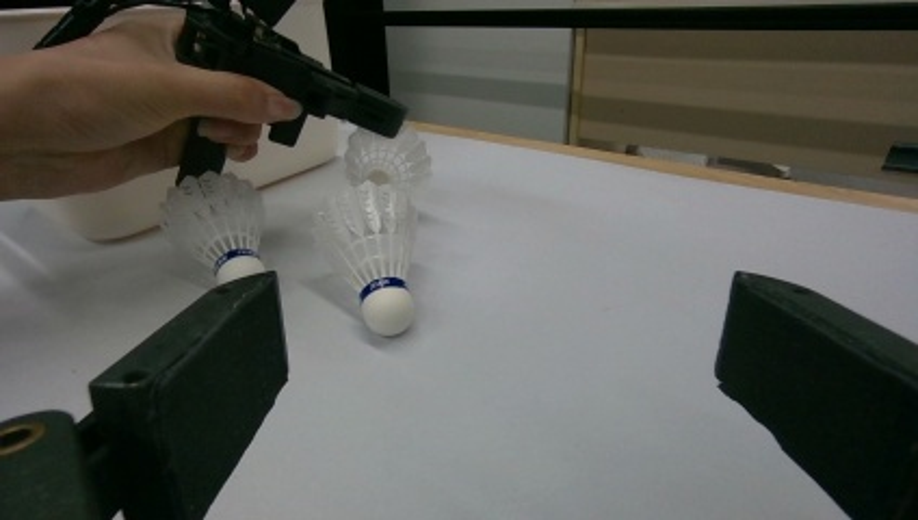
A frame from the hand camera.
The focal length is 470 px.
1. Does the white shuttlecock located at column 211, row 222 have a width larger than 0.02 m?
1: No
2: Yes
2
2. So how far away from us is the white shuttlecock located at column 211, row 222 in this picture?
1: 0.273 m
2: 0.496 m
1
